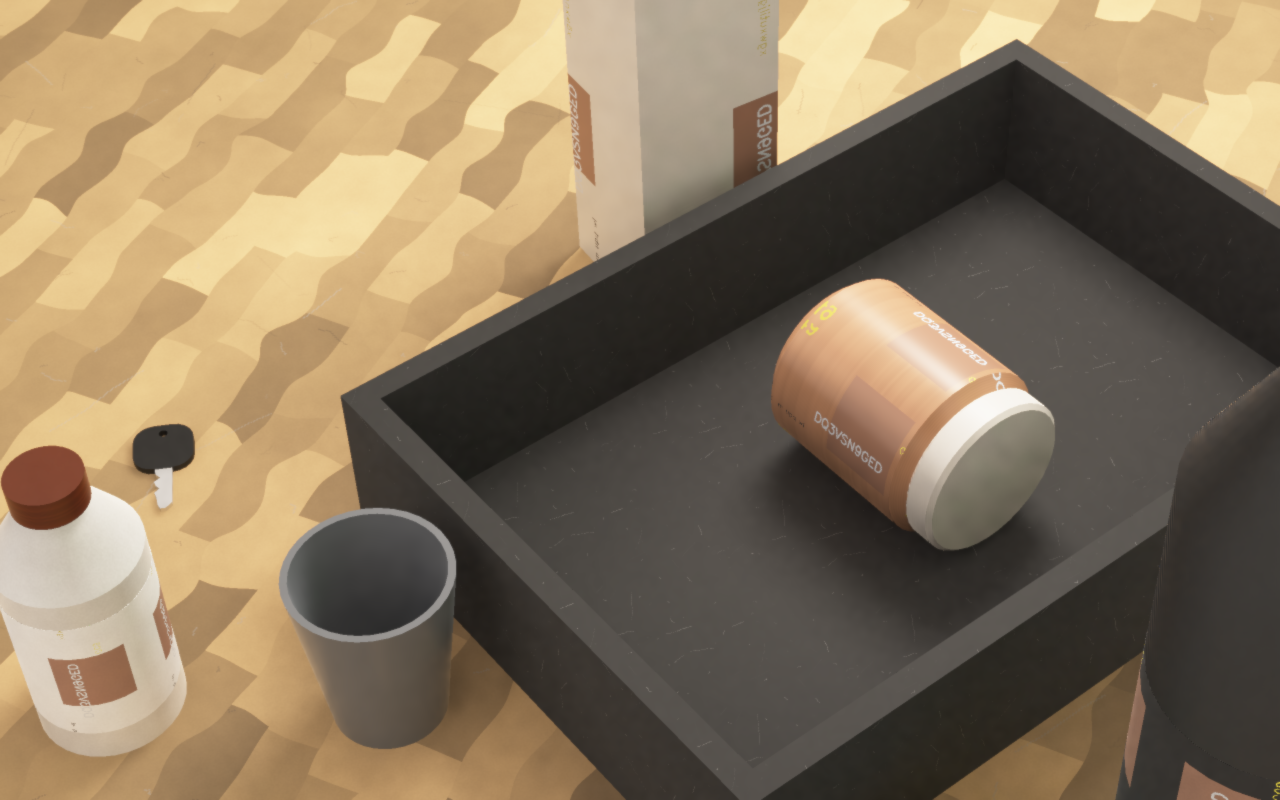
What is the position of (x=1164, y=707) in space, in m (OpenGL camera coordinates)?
(0.161, -0.094, -0.698)

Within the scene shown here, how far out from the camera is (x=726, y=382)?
102.7cm

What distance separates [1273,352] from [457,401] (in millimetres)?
366

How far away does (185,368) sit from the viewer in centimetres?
105.0

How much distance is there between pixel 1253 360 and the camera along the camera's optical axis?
102.5cm

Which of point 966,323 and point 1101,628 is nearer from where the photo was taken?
point 1101,628

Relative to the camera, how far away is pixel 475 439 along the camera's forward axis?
0.98 metres

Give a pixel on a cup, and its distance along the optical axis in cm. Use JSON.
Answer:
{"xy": [372, 596], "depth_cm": 90.0}

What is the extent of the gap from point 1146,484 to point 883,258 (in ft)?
0.59

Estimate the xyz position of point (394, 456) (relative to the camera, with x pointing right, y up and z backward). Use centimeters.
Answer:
(-9.8, -2.2, -90.6)

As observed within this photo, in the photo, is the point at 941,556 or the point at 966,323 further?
the point at 966,323

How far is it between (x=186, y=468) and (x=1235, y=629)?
20.27 inches

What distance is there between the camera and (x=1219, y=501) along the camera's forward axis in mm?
640

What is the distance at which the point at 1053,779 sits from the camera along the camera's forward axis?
2.855ft

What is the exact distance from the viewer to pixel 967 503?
36.26 inches

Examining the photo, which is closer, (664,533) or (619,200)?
(664,533)

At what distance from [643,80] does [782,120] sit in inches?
8.40

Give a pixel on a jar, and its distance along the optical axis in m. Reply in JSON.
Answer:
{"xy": [912, 414], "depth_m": 0.908}

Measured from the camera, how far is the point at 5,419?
40.58 inches
